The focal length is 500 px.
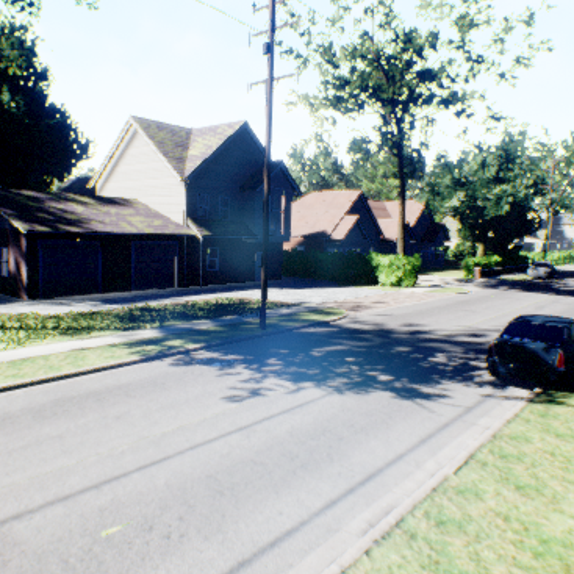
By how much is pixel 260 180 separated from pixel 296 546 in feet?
101

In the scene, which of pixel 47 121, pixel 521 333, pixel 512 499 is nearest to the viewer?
pixel 512 499

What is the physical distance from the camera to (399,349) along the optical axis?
1668 cm

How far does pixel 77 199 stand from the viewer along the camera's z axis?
3012cm

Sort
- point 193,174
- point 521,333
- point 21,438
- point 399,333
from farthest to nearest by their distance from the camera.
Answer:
point 193,174
point 399,333
point 521,333
point 21,438

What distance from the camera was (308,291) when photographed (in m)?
32.2

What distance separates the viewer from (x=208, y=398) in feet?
36.4

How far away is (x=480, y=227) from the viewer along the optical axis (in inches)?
2071

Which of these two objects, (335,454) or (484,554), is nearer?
(484,554)

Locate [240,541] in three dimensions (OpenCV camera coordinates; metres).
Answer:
(-0.58, 3.08, 6.01)

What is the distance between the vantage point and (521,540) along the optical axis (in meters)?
6.20

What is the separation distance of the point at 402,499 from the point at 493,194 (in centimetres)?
4902

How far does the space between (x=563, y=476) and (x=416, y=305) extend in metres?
19.6

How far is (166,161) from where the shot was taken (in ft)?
104

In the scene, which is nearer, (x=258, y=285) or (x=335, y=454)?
(x=335, y=454)

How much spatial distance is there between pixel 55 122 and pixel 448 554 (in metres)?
62.8

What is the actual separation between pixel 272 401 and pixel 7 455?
17.4 ft

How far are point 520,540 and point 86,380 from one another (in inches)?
381

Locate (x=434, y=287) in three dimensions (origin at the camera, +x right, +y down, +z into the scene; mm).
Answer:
(10571, -6, 36969)

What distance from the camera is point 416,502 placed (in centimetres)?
693

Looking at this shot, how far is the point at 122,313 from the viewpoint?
70.8 feet

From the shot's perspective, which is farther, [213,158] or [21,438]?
[213,158]

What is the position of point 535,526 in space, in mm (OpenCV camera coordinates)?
(3142, 3042, 6519)
